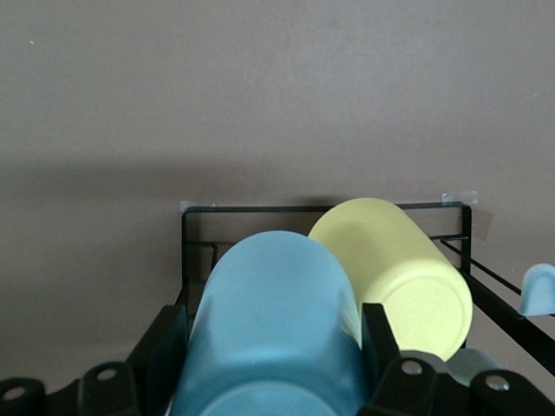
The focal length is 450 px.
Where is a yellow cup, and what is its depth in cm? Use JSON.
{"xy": [395, 267], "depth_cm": 20.3}
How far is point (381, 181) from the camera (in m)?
0.368
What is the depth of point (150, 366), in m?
0.121
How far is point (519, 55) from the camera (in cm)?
37.1
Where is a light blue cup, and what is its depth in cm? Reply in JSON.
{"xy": [273, 360], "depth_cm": 11.9}
